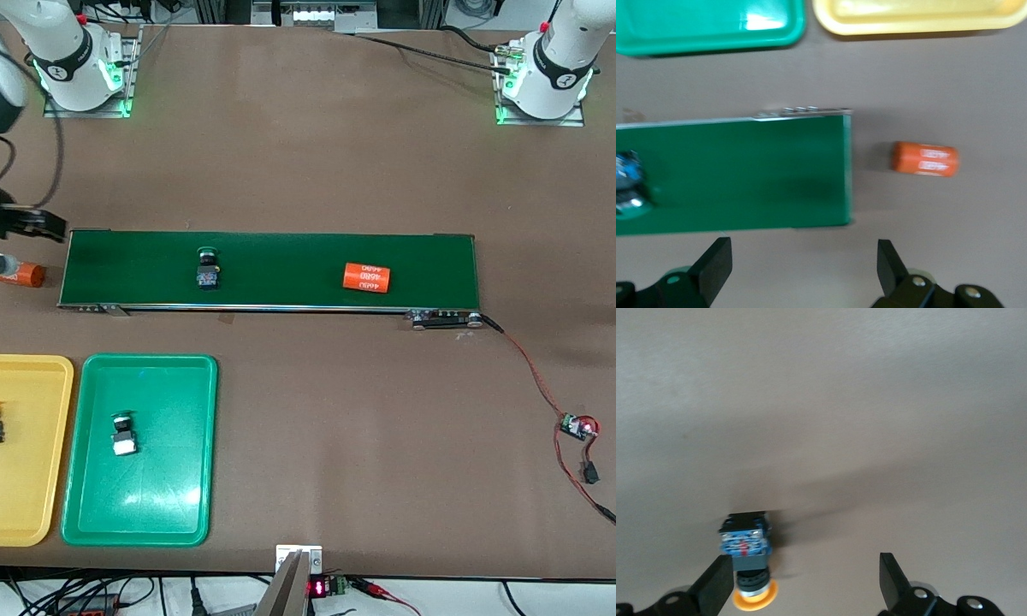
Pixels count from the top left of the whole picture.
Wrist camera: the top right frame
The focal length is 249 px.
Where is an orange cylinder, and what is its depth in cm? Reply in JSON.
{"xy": [925, 158], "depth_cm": 34.3}
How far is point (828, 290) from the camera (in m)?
0.461
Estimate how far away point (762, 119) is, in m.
0.289
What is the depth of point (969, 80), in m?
0.344
